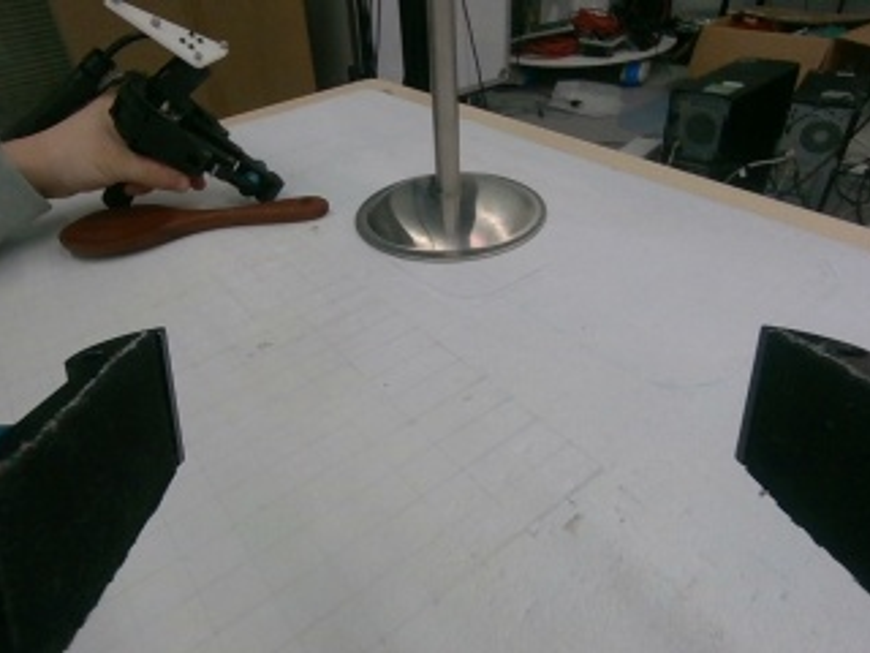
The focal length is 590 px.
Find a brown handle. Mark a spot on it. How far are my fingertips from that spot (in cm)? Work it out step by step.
Where the fingertips would meet: pixel (440, 360), depth ~ 11.2 cm
Brown handle: pixel (123, 229), depth ~ 46.6 cm
Ahead = object depth - fingertip depth = 46.6 - 11.2 = 35.4 cm
Right of the fingertips ~ -22.2 cm
Down from the fingertips ~ -8.2 cm
Distance = sqrt(ahead**2 + right**2 + down**2) = sqrt(35.4**2 + (-22.2)**2 + (-8.2)**2) = 42.6 cm
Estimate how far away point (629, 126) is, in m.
2.30
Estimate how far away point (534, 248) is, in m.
0.41
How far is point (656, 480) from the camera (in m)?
0.25
